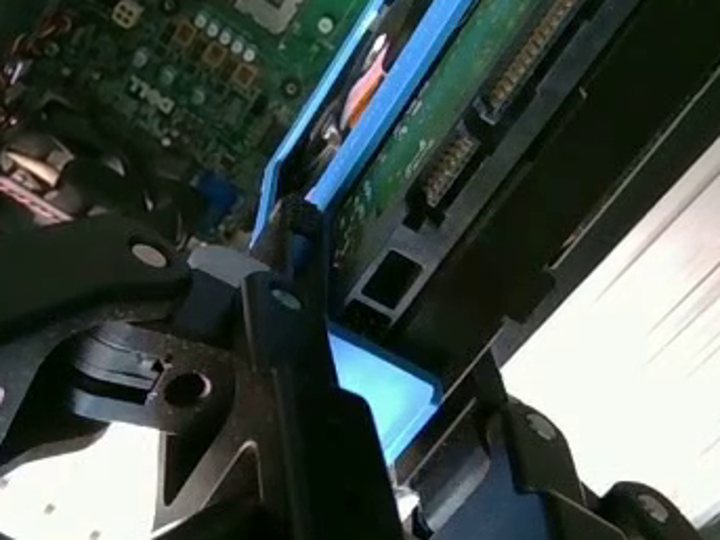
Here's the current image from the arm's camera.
Tell me how far into the scene the surface at x=74, y=387 sits, measured from the camera. Use meters.
roughly 0.110 m

Need depth of the surface at x=156, y=76 from the camera. Use meters.
roughly 0.445 m

If I'm looking through this camera, how far away is the surface at x=647, y=72 (meters)?
roughly 0.127 m

Can you tell me whether the surface at x=236, y=312 or the surface at x=236, y=76 is closer to the camera?
the surface at x=236, y=312

From this vantage point, how far off is the surface at x=303, y=57 (meters)?
roughly 0.437 m

Kindly provide the distance between the surface at x=74, y=387 and the surface at x=236, y=76. Use meters.
roughly 0.349 m

I need the actual distance from the surface at x=303, y=57 to the surface at x=269, y=97, not the on-screen one. Use meters.
roughly 0.028 m

The surface at x=269, y=97 is how far from the camera (meters)?
roughly 0.447 m

